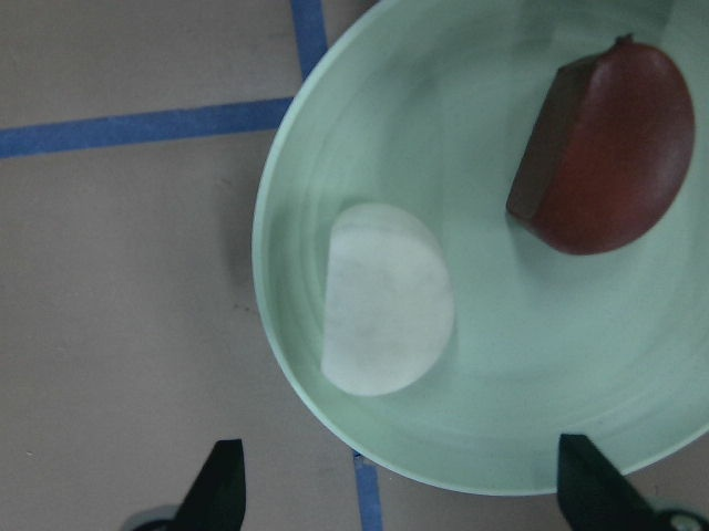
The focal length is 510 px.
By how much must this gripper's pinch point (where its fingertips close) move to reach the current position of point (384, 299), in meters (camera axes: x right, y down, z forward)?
(-0.004, -0.048, -0.001)

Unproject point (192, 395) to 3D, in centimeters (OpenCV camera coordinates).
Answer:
(-7.1, 5.5, 21.9)

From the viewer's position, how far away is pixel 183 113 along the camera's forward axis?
177 mm

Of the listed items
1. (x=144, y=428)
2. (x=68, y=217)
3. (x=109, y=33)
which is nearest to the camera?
(x=109, y=33)

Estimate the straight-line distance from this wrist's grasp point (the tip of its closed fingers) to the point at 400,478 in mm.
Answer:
89

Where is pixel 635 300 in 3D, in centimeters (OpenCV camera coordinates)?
(11.0, 1.3, 20.3)

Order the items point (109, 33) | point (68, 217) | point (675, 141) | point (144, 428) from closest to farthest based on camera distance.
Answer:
1. point (675, 141)
2. point (109, 33)
3. point (68, 217)
4. point (144, 428)

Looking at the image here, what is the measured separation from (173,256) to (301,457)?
108 mm

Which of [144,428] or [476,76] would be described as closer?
[476,76]

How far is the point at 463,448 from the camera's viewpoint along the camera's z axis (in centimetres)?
21.3

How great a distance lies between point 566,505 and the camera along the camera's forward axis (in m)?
0.140

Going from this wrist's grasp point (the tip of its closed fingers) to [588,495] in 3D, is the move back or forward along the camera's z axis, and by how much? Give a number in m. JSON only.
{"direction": "back", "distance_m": 0.035}

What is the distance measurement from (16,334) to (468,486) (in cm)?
19.2

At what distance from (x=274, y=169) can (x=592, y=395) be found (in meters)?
0.160

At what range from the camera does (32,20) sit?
6.53 inches

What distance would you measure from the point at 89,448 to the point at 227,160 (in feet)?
0.481

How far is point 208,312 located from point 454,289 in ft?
0.321

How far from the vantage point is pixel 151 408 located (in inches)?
8.71

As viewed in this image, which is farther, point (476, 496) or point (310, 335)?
point (476, 496)

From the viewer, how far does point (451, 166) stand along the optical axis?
0.182 meters

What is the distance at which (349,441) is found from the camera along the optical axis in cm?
19.5

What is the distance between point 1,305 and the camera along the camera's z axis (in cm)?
20.2

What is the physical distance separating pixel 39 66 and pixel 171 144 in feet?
0.158

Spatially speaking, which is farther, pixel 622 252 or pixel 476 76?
pixel 622 252

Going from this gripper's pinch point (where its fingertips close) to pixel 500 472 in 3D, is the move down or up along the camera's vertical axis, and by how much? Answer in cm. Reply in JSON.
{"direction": "down", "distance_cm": 2.7}

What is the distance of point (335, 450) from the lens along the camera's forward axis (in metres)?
0.232

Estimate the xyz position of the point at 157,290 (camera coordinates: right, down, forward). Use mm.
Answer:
(-78, 9, 201)
